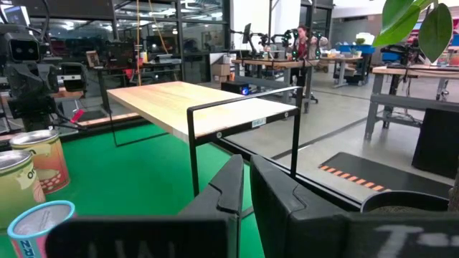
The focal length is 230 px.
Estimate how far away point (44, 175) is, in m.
0.395
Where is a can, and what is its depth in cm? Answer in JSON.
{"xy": [39, 142], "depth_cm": 38.3}
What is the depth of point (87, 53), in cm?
378.7
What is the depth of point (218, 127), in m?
0.288
